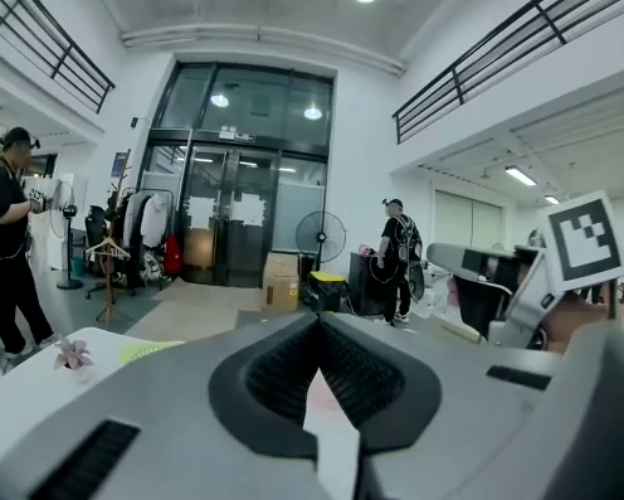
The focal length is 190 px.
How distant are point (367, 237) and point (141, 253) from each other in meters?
4.015

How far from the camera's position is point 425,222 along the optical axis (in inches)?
151.92

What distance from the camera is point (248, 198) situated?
3325mm

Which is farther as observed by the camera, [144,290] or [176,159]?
[176,159]

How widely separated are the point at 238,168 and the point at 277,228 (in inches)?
53.62

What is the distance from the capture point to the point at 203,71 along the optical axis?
2813 mm

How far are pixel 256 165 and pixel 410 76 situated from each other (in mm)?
3903

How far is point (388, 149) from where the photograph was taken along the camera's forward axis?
3486 mm

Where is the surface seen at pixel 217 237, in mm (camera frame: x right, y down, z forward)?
(-1732, -196, 3292)

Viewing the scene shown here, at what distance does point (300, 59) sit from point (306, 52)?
318mm

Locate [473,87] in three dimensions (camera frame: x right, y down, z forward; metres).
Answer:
(2.256, -2.146, 1.540)

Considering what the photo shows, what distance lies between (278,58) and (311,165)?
253.4cm

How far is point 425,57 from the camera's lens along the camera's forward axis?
226.8 cm

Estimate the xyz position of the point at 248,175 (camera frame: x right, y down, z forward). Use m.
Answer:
(-1.195, -1.357, 3.275)

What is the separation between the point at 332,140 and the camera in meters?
3.272

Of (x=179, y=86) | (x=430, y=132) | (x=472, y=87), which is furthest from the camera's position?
(x=179, y=86)

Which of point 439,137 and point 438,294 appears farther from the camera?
point 438,294

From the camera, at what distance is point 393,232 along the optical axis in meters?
2.304

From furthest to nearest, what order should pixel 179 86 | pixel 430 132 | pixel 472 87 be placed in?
pixel 179 86, pixel 430 132, pixel 472 87

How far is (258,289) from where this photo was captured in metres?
3.549

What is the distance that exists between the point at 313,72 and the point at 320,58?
34.9cm

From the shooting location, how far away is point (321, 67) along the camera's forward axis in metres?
3.023

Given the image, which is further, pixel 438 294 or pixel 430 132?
pixel 438 294
